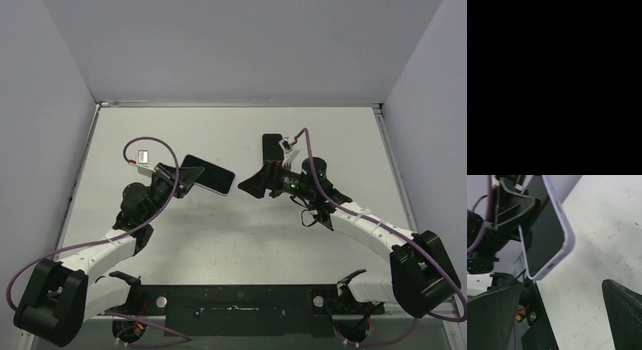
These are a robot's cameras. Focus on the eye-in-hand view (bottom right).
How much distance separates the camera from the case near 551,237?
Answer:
6.4 inches.
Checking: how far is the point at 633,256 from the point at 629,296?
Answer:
10.6 inches.
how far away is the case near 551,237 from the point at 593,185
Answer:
19.5 inches.
